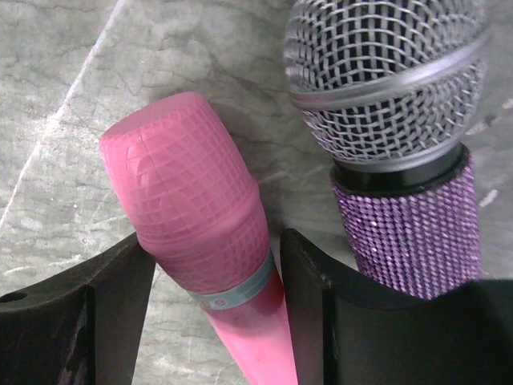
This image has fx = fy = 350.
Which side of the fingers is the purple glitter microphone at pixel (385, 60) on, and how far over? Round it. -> Right 4 centimetres
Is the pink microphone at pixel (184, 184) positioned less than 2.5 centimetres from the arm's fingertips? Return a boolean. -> False
